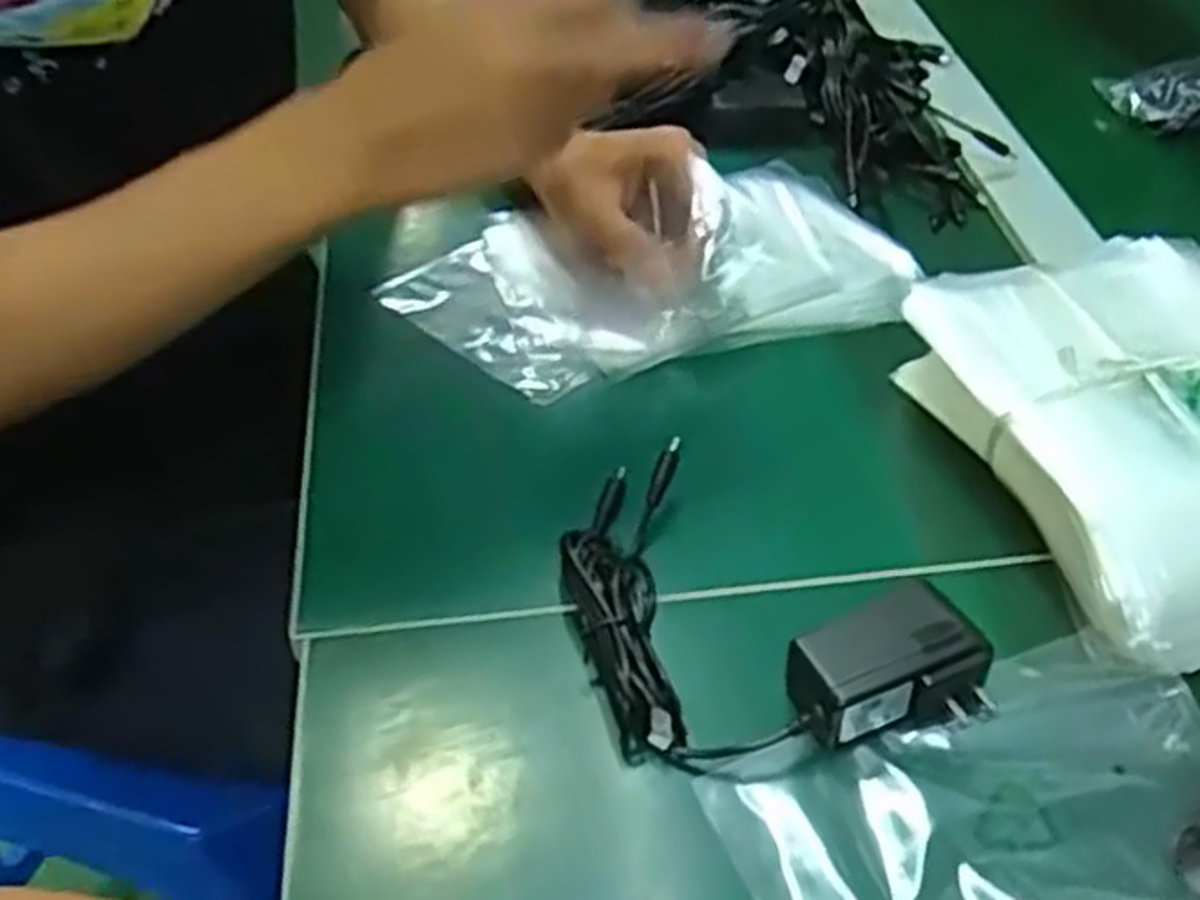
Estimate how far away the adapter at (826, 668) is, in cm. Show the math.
Edge pixels: (573, 631), (982, 631)
True size: about 16.5 cm
Size in the image = 982 - 573 = 409 px
Focal length: about 1140 px
Depth = focal length * true size / size in the image = 1140 * 16.5 / 409 = 46.0 cm
